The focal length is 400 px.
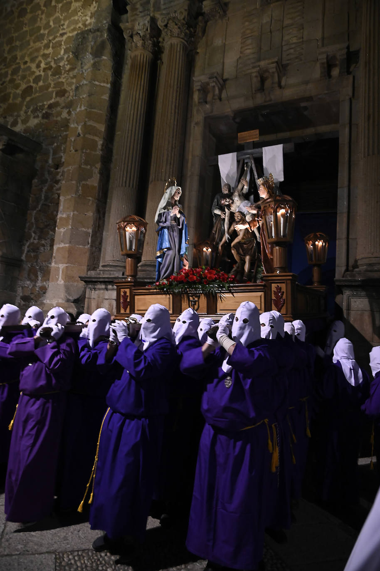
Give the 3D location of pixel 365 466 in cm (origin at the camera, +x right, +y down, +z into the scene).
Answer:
(225, 232, 508)

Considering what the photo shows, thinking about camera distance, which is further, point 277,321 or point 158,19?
point 158,19

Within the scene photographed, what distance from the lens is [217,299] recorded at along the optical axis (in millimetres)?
6082

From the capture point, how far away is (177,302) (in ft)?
21.0

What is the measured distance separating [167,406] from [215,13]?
33.6ft

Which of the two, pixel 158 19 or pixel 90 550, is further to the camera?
pixel 158 19

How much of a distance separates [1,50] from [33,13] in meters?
1.58

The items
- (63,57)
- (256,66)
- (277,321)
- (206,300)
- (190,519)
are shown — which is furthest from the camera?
(63,57)

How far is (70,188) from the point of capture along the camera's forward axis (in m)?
9.85

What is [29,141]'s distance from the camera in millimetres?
10781

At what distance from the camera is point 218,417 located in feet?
8.72

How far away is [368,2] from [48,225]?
8.80 meters

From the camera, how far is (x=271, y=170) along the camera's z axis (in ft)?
28.7

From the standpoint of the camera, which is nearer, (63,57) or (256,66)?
(256,66)

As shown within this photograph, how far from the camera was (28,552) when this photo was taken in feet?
9.12

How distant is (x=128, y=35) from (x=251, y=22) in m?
3.19

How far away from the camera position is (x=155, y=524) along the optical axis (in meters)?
3.31

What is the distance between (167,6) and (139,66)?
5.27 ft

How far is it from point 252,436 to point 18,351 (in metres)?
2.04

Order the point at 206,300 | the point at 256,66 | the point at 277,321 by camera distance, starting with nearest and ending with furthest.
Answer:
the point at 277,321, the point at 206,300, the point at 256,66

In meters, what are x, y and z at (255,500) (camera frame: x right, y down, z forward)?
(0.42, 1.39, 2.57)

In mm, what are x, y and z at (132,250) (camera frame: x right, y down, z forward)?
(-1070, -641, 7309)

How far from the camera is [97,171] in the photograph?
9.98 metres
